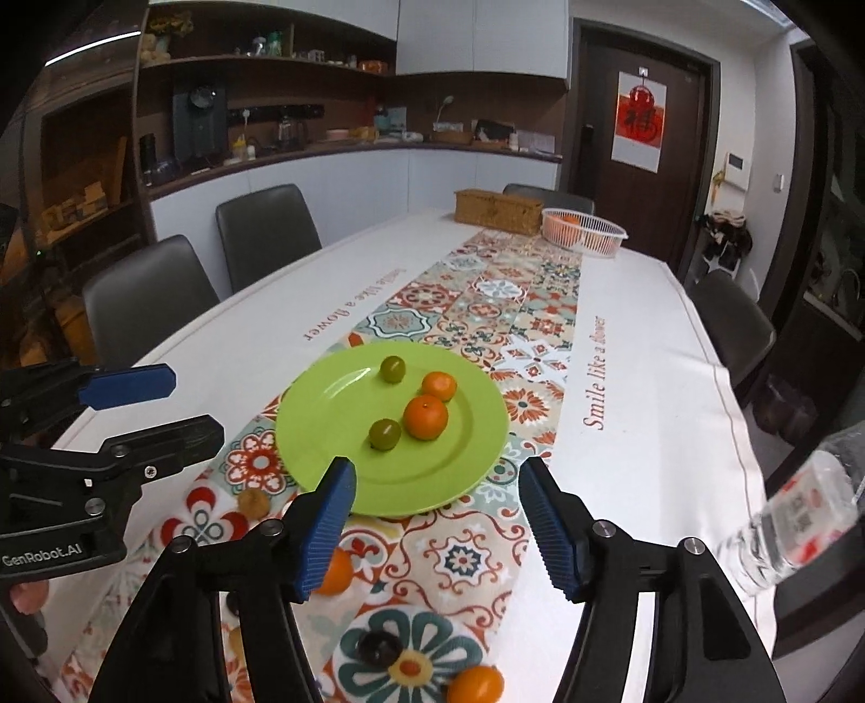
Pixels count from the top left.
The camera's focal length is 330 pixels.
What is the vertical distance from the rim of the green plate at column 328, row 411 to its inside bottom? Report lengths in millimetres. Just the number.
16

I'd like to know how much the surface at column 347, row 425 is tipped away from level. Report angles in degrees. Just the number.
2

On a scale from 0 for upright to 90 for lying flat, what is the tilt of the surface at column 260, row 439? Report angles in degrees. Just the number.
90

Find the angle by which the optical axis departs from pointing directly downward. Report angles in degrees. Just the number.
54

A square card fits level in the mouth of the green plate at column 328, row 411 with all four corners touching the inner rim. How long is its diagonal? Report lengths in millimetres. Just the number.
196

